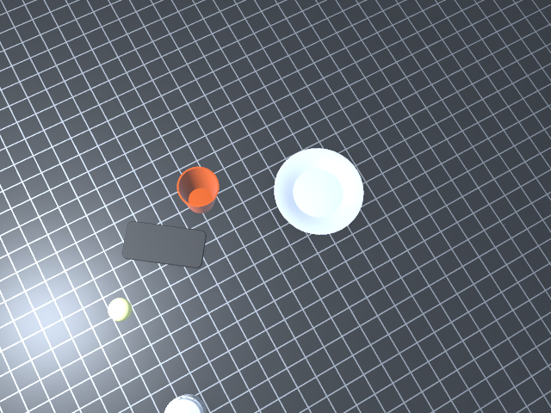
Please report the distance between the lens and the phone near (164, 244). (in meters)
1.17 m

Between the ball near (120, 309) and the plate near (318, 191), how far is it (meters)?
0.44 m

Need depth of the cup near (198, 188) from the camera. (in meters)
1.21 m

Give the depth of the surface at (104, 370) relative to the camera. (in meters)
1.11 m

Depth to the plate near (318, 191), please. (in meters)
1.22 m

For this image, determine the depth of the surface at (277, 175). (in meters)
1.21 m

